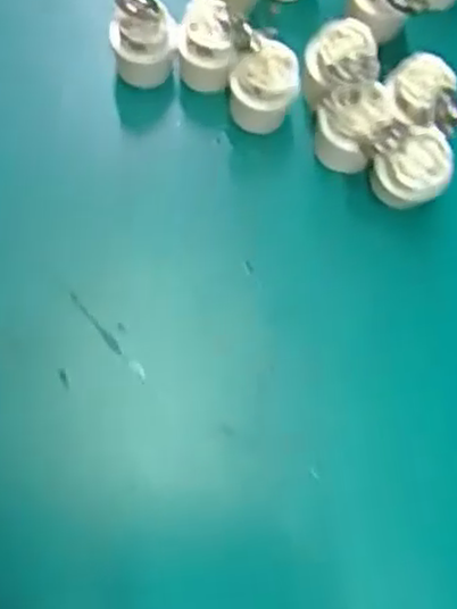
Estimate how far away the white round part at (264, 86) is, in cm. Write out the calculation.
Opposite edges: (264, 37), (264, 135)
Real size ≈ 3.2 cm
Size in the image = 135 − 37 = 98 px
Focal length ≈ 820 px
Distance = focal length × real size / size in the image = 820 × 3.2 / 98 = 26.8 cm
